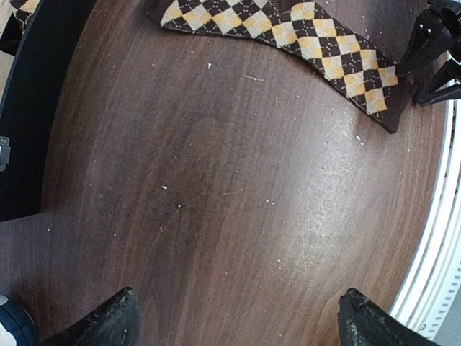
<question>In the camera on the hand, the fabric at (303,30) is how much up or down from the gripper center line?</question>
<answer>Up by 13.9 cm</answer>
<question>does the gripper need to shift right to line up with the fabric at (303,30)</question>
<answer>Yes</answer>
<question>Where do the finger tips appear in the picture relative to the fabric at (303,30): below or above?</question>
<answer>Below</answer>
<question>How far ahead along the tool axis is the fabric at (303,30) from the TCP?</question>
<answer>18.8 cm</answer>
